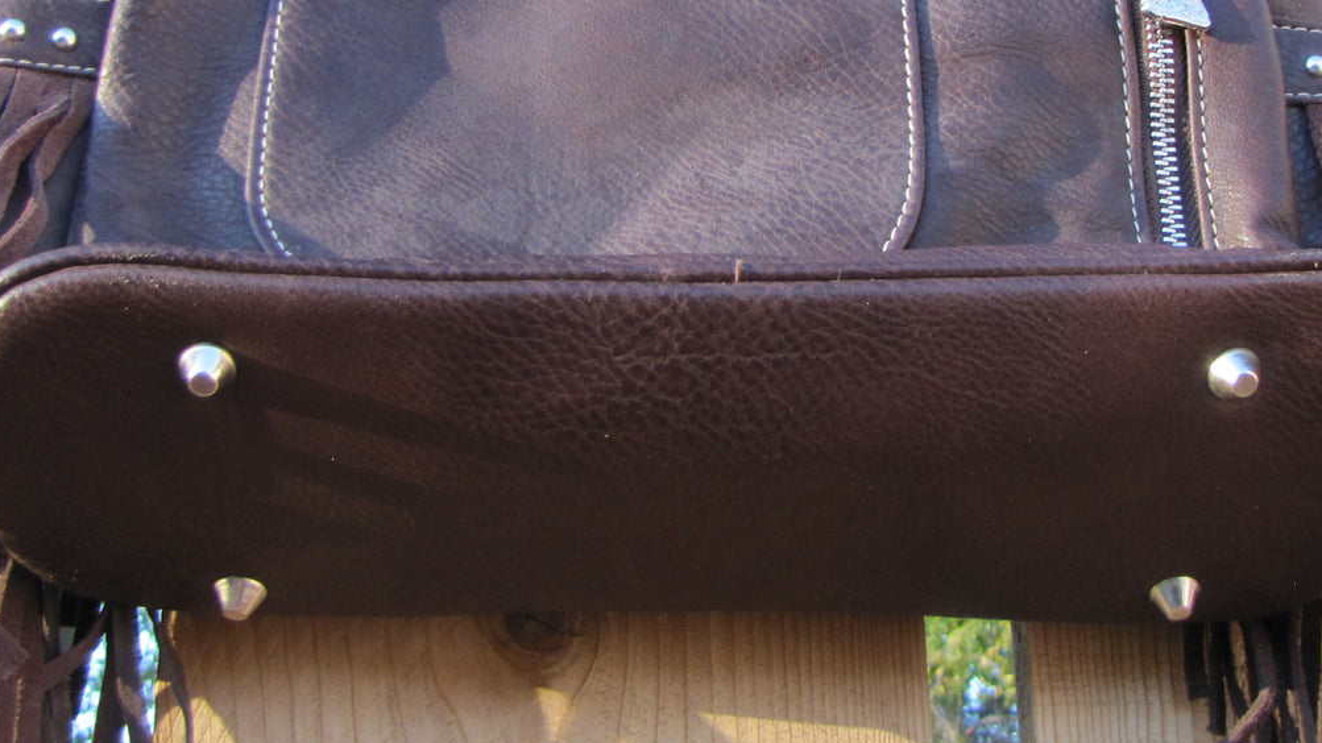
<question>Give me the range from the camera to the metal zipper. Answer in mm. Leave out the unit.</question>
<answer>520</answer>
